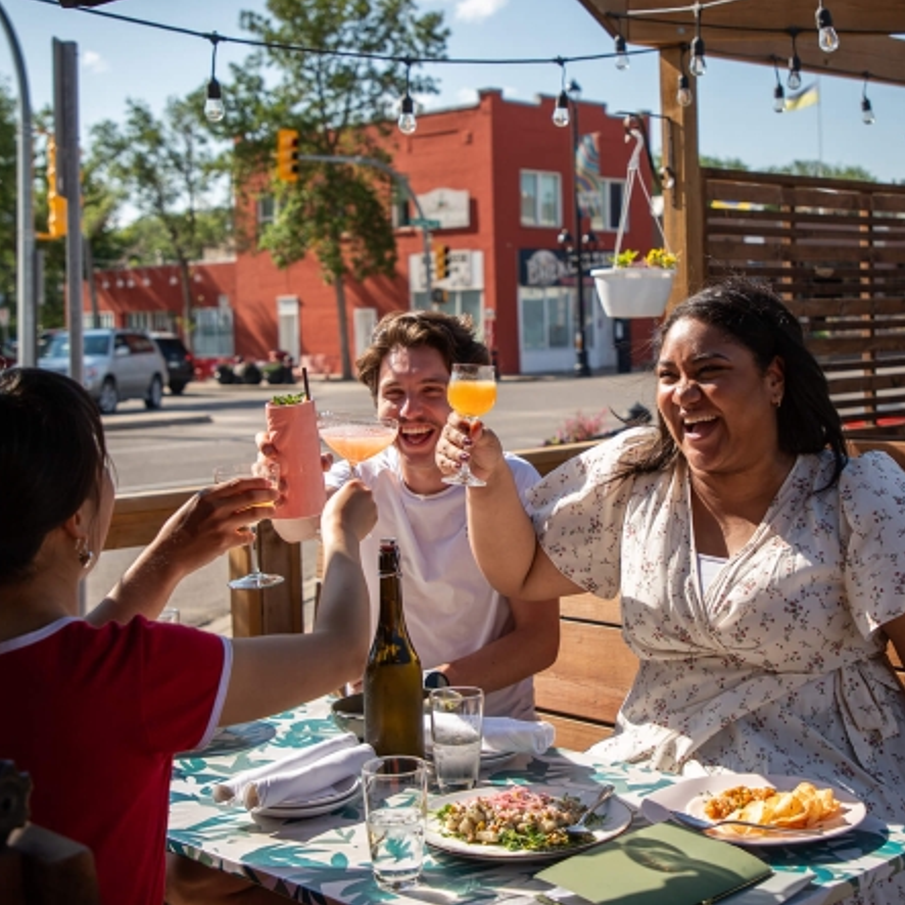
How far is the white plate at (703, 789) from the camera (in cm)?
186.6
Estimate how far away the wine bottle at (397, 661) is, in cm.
213.7
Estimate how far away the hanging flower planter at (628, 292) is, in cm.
491.0
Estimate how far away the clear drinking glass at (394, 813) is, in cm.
162.4
